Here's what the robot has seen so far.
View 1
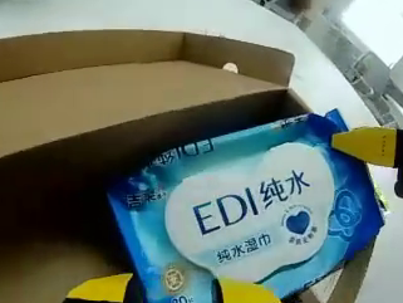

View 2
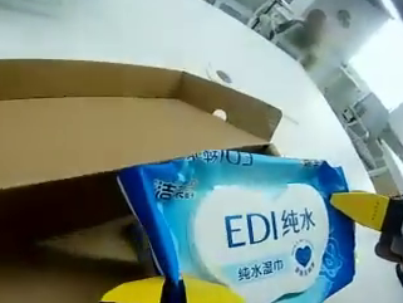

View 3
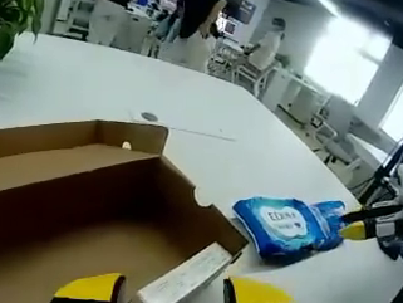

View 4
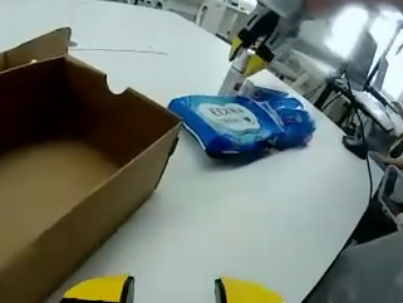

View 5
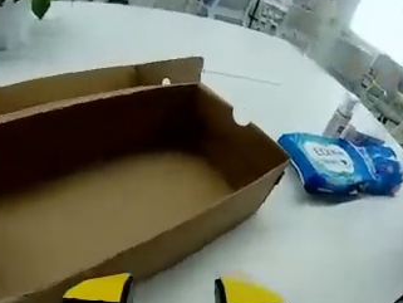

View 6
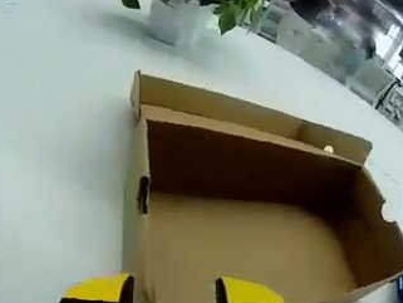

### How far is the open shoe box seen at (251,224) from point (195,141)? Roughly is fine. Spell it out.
Twelve centimetres.

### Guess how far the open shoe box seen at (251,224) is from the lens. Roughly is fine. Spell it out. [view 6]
Twenty-nine centimetres.

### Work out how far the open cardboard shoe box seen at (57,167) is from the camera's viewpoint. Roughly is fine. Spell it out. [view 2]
Thirteen centimetres.

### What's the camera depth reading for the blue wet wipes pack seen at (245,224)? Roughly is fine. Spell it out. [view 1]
Fourteen centimetres.

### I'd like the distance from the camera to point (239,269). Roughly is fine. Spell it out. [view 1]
Fourteen centimetres.

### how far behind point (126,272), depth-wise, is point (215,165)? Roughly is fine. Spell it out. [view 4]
Sixteen centimetres.

